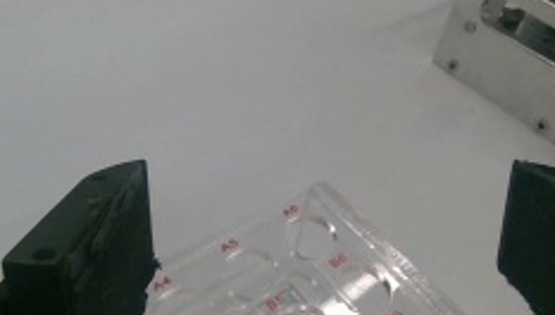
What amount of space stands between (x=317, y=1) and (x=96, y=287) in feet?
1.222

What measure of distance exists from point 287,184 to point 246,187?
0.071 ft

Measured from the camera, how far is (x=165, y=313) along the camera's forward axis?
144 millimetres

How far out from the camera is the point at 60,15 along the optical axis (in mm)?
363

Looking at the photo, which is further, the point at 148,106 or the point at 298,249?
the point at 148,106

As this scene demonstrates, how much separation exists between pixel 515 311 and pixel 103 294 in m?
0.217

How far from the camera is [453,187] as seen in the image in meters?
0.287

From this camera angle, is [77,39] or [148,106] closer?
[148,106]

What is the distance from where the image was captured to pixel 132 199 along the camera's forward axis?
87 mm

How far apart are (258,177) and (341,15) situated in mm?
182

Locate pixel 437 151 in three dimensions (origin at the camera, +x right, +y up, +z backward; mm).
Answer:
(94, 3, -306)

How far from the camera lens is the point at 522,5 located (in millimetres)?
302

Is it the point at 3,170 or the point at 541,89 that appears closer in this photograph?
the point at 3,170

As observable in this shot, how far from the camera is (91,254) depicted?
0.237 ft

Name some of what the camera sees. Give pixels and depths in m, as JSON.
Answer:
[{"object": "rack", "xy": [541, 56], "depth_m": 0.307}]

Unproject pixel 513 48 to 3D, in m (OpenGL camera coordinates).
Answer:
(0.143, 0.065, -0.318)

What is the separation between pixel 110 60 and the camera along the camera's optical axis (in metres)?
0.335

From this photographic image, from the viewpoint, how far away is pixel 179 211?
257 millimetres
